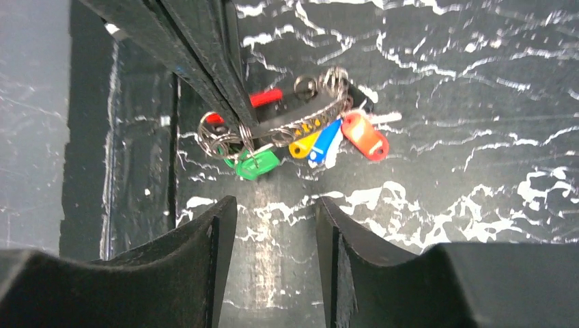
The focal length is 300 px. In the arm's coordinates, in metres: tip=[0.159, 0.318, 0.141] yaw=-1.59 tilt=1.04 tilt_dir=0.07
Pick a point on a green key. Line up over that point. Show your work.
Green key: pixel (256, 165)
Where the gripper would land: (299, 208)
Error right in the image ~ -0.019 m
Error up in the image ~ 0.025 m
Image right, in the arm's axes = (cos(yaw), sin(yaw)) = (cos(-1.59), sin(-1.59)) = (-0.019, -1.000)
Image up, in the arm's axes = (-sin(yaw), cos(yaw)) = (1.000, -0.019)
Move = error right * image right + error up * image up = -0.019 * (-0.019, -1.000) + 0.025 * (1.000, -0.019) = (0.025, 0.019) m
Goal = tip + move = (0.159, 0.318) + (0.025, 0.019) = (0.184, 0.337) m
Distance to move = sqrt(0.025**2 + 0.019**2) = 0.031 m
Lined up to begin with (within 0.02 m)? 0.031 >= 0.02, so no
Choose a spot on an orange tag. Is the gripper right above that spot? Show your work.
Orange tag: pixel (369, 140)
Where the gripper would land: (299, 208)
Error right in the image ~ 0.063 m
Error up in the image ~ 0.056 m
Image right, in the arm's axes = (cos(yaw), sin(yaw)) = (cos(-1.59), sin(-1.59)) = (-0.019, -1.000)
Image up, in the arm's axes = (-sin(yaw), cos(yaw)) = (1.000, -0.019)
Move = error right * image right + error up * image up = 0.063 * (-0.019, -1.000) + 0.056 * (1.000, -0.019) = (0.055, -0.064) m
Goal = tip + move = (0.159, 0.318) + (0.055, -0.064) = (0.214, 0.254) m
Distance to move = sqrt(0.055**2 + (-0.064)**2) = 0.084 m
Lined up (within 0.02 m)? 0.084 >= 0.02, so no
